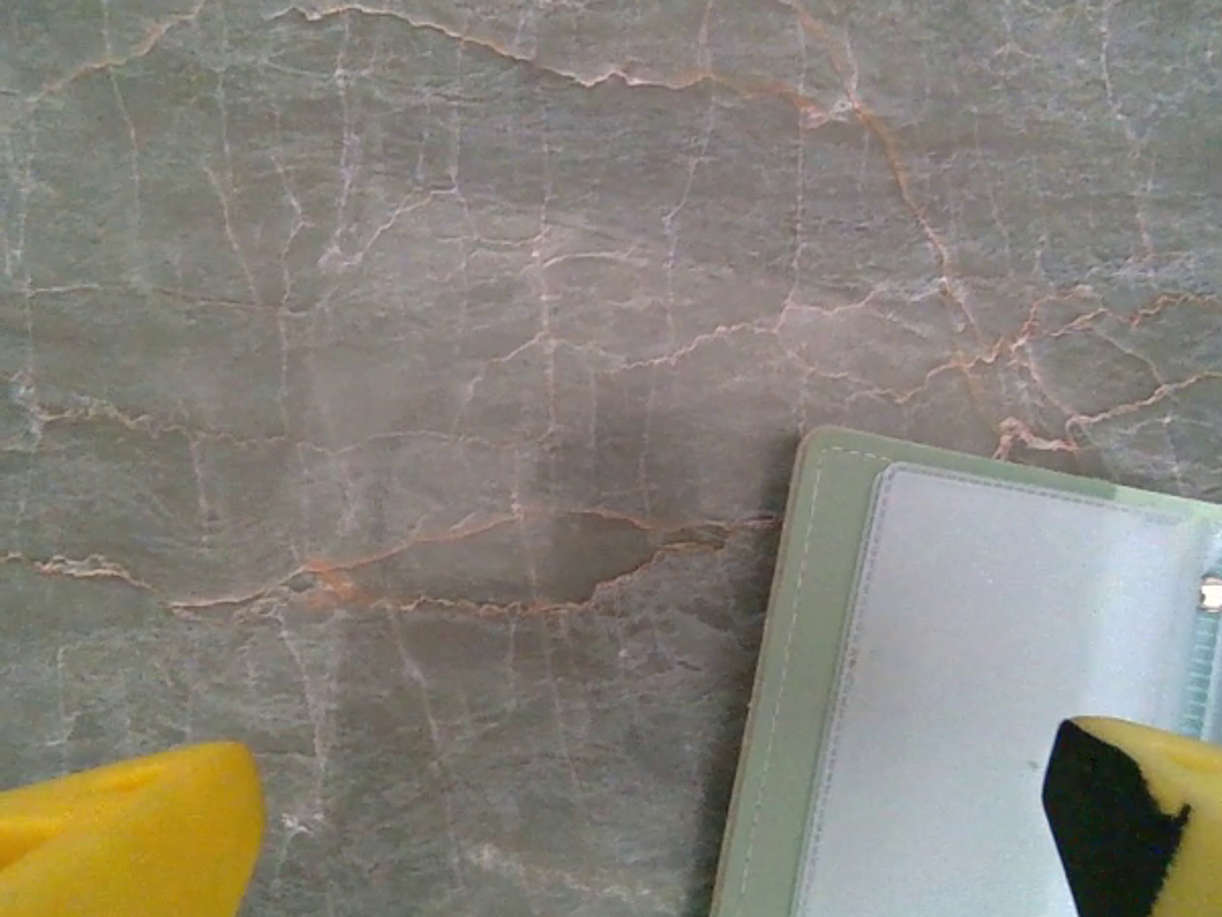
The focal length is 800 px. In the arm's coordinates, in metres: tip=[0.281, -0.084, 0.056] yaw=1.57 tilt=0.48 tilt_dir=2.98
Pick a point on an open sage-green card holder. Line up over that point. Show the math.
Open sage-green card holder: pixel (976, 688)
Where the gripper would land: (631, 669)
Error right in the image ≈ 0.062 m
Error up in the image ≈ -0.005 m
Image right, in the arm's axes = (cos(yaw), sin(yaw)) = (cos(1.57), sin(1.57)) = (0.001, 1.000)
Image up, in the arm's axes = (-sin(yaw), cos(yaw)) = (-1.000, 0.001)
Move = error right × image right + error up × image up = 0.062 × (0.001, 1.000) + (-0.005) × (-1.000, 0.001) = (0.005, 0.062) m
Goal = tip + move = (0.281, -0.084) + (0.005, 0.062) = (0.286, -0.022) m
Distance to move = √(0.005² + 0.062²) = 0.062 m
Lined up to begin with (within 0.02 m)? 0.062 ≥ 0.02, so no
